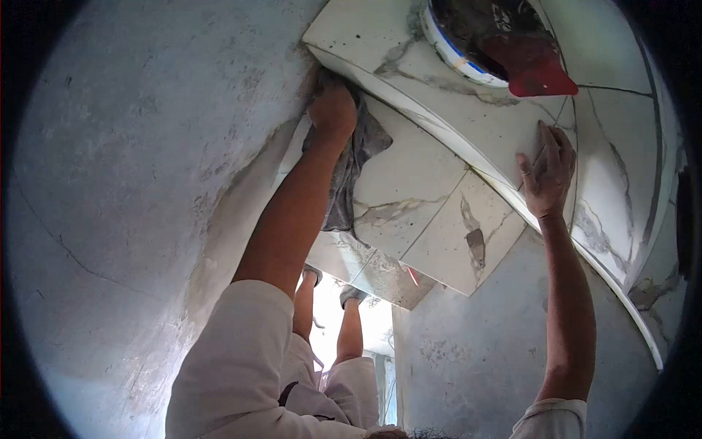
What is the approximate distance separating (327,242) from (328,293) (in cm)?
161.2

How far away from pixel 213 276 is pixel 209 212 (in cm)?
18.5

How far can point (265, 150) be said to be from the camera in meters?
0.347

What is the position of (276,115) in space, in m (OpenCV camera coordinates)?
(-0.119, -0.173, 0.317)

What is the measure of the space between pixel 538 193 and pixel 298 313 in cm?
82.8

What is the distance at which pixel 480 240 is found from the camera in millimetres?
529

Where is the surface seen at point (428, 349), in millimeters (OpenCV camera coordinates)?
(276, 444, 675)

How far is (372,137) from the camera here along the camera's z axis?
41.7cm

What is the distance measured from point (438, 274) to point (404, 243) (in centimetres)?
15.0

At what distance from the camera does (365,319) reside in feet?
8.760

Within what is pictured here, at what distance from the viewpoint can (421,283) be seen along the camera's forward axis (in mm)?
840

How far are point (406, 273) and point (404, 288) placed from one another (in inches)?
3.02

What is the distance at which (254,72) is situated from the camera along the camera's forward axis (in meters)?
0.180

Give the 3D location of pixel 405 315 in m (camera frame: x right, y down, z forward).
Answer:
(0.251, 0.421, 0.950)

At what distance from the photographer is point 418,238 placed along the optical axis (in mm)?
542

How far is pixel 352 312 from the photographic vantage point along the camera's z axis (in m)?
1.000

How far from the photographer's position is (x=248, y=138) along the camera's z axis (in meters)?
0.269

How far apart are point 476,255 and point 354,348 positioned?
594mm
